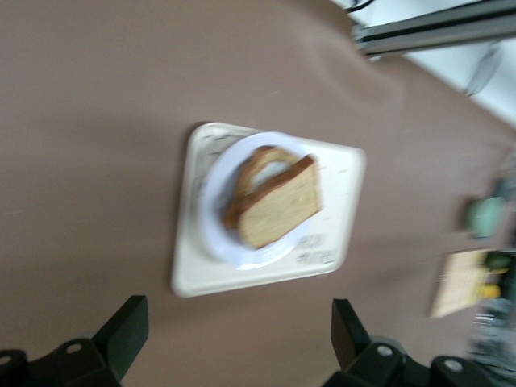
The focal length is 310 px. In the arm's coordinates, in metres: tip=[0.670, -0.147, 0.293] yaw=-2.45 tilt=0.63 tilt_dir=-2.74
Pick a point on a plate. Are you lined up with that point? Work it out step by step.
Plate: pixel (224, 243)
Going straight down, the gripper lands at: (120, 198)
Error right in the image ≈ 0.142 m
Error up in the image ≈ -0.095 m
Image right, in the arm's axes = (cos(yaw), sin(yaw)) = (cos(-2.45), sin(-2.45)) = (-0.770, -0.638)
Image up, in the arm's axes = (-sin(yaw), cos(yaw)) = (0.638, -0.770)
Move = error right · image right + error up · image up = 0.142 · (-0.770, -0.638) + (-0.095) · (0.638, -0.770) = (-0.170, -0.017) m
Target = tip + move = (0.670, -0.147) + (-0.170, -0.017) = (0.500, -0.164) m
Distance to move = √((-0.170)² + (-0.017)²) = 0.171 m
Lined up (within 0.02 m)? 0.171 ≥ 0.02, so no
